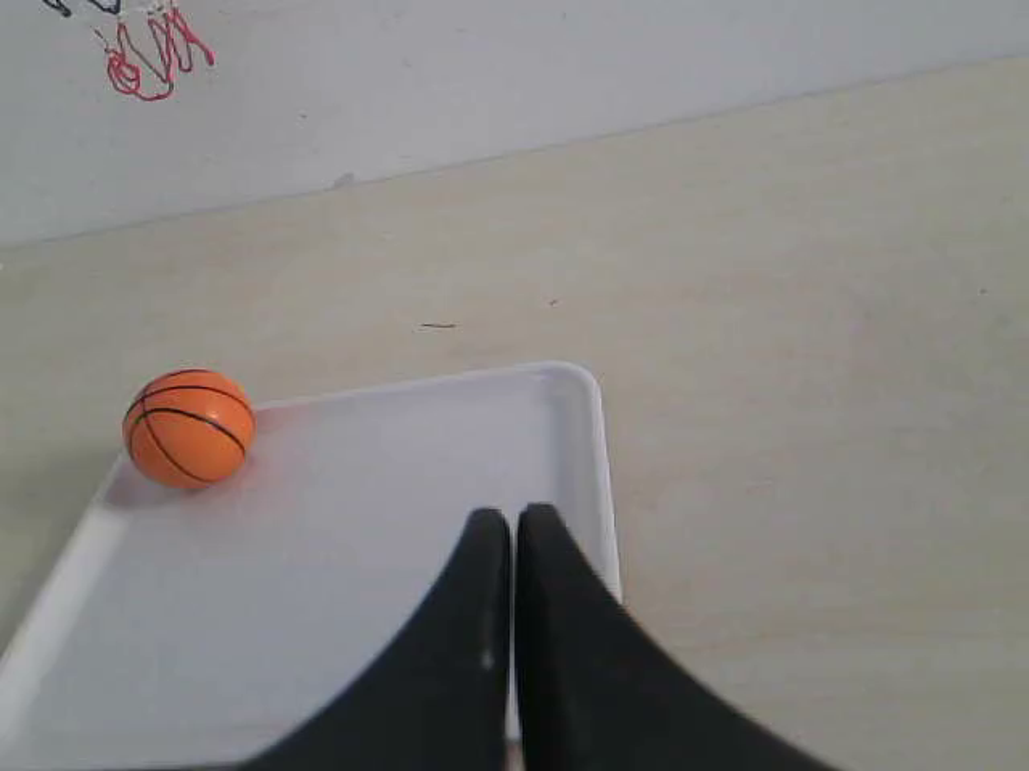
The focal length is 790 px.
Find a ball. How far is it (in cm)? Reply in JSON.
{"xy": [190, 428], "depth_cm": 37.2}
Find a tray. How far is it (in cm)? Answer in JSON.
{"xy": [322, 612], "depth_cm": 33.2}
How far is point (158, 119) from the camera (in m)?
0.66
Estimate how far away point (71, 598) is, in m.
0.37
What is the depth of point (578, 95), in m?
0.64
